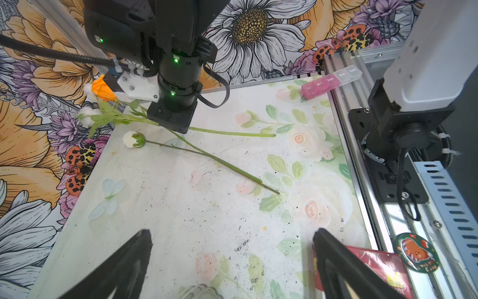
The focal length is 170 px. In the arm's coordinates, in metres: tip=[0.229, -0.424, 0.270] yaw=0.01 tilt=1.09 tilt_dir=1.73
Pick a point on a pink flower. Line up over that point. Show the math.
Pink flower: pixel (243, 117)
Going straight down, the gripper lands at: (272, 259)
Error right in the image ≈ -0.035 m
Error up in the image ≈ 0.318 m
Image right, in the arm's axes = (cos(yaw), sin(yaw)) = (cos(0.01), sin(0.01)) = (1.000, 0.010)
Image up, in the arm's axes = (-sin(yaw), cos(yaw)) = (-0.010, 1.000)
Move = error right × image right + error up × image up = -0.035 × (1.000, 0.010) + 0.318 × (-0.010, 1.000) = (-0.038, 0.318) m
Goal = tip + move = (0.229, -0.424) + (-0.038, 0.318) = (0.191, -0.106) m
Distance to move = √((-0.038)² + 0.318²) = 0.320 m
Lined up before moving (within 0.02 m)? 0.320 ≥ 0.02, so no
